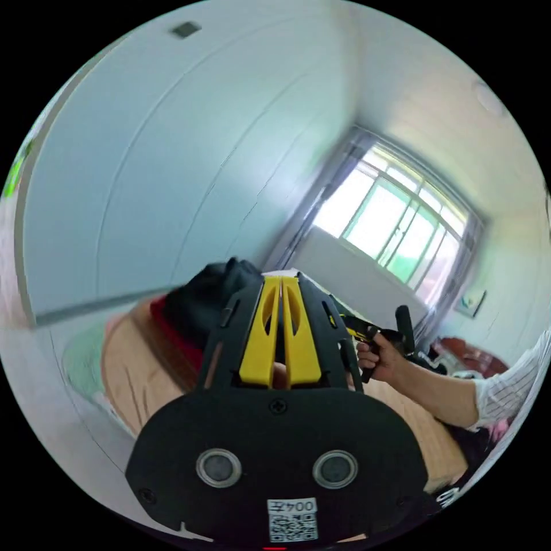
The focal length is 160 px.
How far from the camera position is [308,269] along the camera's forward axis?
2710mm

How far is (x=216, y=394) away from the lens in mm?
48

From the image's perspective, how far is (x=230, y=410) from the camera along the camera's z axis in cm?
4.4

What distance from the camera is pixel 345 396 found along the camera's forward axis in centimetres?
4.7

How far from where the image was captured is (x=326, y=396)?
48 mm
